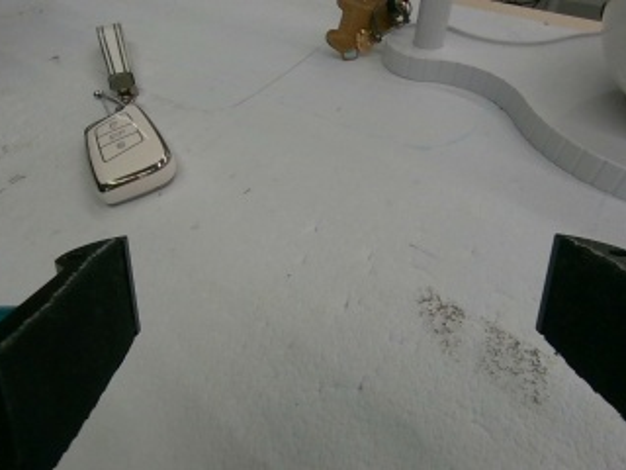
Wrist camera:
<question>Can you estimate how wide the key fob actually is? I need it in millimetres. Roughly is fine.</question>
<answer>37</answer>
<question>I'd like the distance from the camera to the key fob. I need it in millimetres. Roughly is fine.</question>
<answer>209</answer>
